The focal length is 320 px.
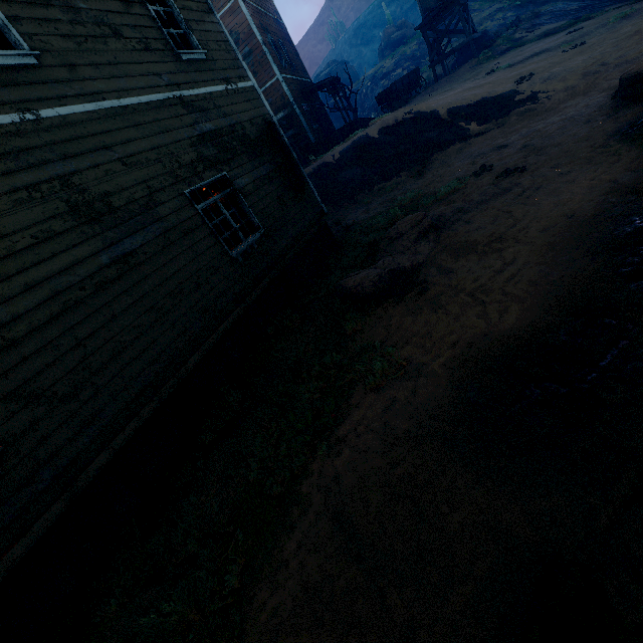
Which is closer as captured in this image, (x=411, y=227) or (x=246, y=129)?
(x=411, y=227)

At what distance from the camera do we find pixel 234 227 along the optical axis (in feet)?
23.4

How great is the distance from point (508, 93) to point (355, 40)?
229 ft

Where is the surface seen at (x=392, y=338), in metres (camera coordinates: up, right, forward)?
(-0.24, 1.03, 4.68)

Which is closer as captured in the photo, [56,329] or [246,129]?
[56,329]

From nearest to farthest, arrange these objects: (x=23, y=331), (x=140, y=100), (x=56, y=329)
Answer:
(x=23, y=331), (x=56, y=329), (x=140, y=100)

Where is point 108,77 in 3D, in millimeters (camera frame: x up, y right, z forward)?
(4174, -3658, 5508)

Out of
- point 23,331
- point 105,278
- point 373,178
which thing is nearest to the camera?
point 23,331

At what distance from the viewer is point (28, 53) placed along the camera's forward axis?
4.54 meters

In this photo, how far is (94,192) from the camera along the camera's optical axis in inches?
193

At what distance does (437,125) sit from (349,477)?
47.6 feet

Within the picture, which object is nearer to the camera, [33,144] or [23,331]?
[23,331]

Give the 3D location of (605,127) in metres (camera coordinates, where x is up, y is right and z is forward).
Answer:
(4.06, 5.92, 6.71)

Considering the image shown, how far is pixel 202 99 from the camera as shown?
718 cm

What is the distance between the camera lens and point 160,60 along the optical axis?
6.48 metres

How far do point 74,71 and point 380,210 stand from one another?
867 centimetres

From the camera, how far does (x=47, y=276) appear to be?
13.8 feet

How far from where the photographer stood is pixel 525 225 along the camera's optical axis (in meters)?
5.23

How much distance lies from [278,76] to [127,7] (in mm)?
15304

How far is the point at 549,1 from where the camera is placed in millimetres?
26312

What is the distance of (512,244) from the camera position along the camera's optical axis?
4.96 metres

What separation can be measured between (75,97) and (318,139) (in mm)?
18978

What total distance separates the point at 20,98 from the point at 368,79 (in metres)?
43.6
